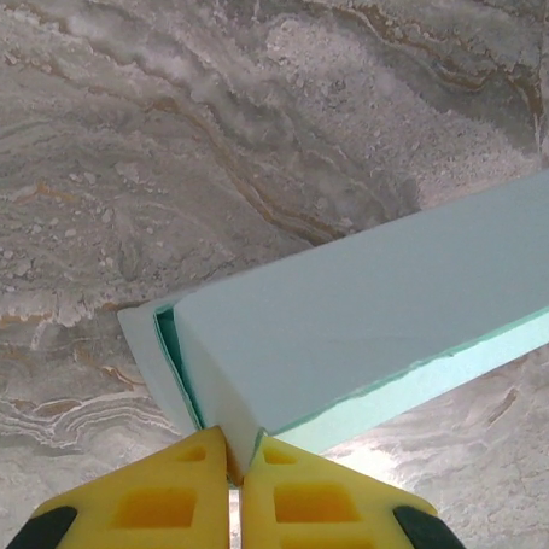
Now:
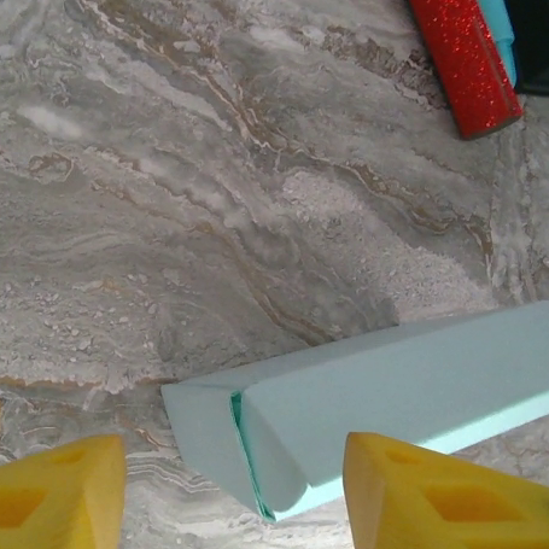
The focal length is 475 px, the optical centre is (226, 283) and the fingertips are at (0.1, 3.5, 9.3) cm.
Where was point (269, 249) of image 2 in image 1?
[254, 126]
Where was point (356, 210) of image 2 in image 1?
[365, 67]
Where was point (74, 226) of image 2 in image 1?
out of view
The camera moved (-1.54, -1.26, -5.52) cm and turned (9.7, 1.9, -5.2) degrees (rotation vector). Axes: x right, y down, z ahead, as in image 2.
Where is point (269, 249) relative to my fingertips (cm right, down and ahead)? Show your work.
Match in image 1: (254, 126)
Lens distortion: small
Corrected for the turn = (254, 126) rotated by (-9.7, -1.9, 5.2) degrees = (247, 214)
Shift in y = 214 - 249 = -35 px
Pixels from centre = 214 - 283 = -69 px
Depth = (focal length × move down - pixels from centre × move ahead) / shift = (475 × (-1.26) - (-69) × (-5.52)) / (-35) = (-598.5 - 380.88) / (-35) = -979.38 / (-35) = 28.0 cm
Right of the camera = (x - centre x) × depth / focal length = (269 - 226) × 28.0 / 475 = 2.5 cm
Down from the camera = (y - centre y) × depth / focal length = (249 - 283) × 28.0 / 475 = -2.0 cm
From the fingertips = (right, down, depth) - fingertips = (2.5, -2.0, 28.0) - (0.1, 3.5, 9.3) = (2.4, -5.5, 18.7) cm
Is that point where the fingertips would close? no
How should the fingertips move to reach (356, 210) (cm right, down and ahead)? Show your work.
Match in image 1: (365, 67)
Lens distortion: small
Corrected for the turn = (365, 67) rotated by (-9.7, -1.9, 5.2) degrees = (355, 171)
Shift in y = 171 - 210 = -39 px
Pixels from centre = 171 - 283 = -112 px
Depth = (focal length × move down - pixels from centre × move ahead) / shift = (475 × (-1.26) - (-112) × (-5.52)) / (-39) = (-598.5 - 618.24) / (-39) = -1216.74 / (-39) = 31.2 cm
Right of the camera = (x - centre x) × depth / focal length = (356 - 226) × 31.2 / 475 = 8.5 cm
Down from the camera = (y - centre y) × depth / focal length = (210 - 283) × 31.2 / 475 = -4.8 cm
From the fingertips = (right, down, depth) - fingertips = (8.5, -4.8, 31.2) - (0.1, 3.5, 9.3) = (8.4, -8.3, 21.9) cm
Is that point where the fingertips would close? no
